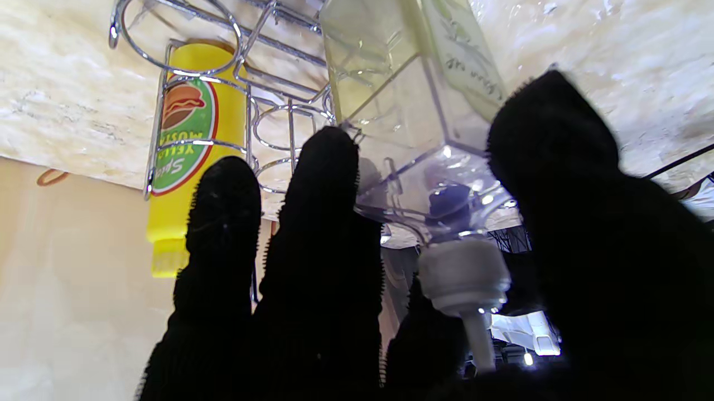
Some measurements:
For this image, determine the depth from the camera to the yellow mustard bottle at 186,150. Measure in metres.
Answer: I'd estimate 0.158 metres.
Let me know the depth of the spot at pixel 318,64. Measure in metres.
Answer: It's roughly 0.208 metres from the lens.
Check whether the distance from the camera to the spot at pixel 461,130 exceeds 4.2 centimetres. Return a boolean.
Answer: true
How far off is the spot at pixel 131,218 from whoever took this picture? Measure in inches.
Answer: 14.0 inches from the camera.
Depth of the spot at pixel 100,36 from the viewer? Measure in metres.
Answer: The spot at pixel 100,36 sits about 0.174 metres away.
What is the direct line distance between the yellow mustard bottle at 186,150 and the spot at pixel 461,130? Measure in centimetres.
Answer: Roughly 13.6 centimetres in a straight line.
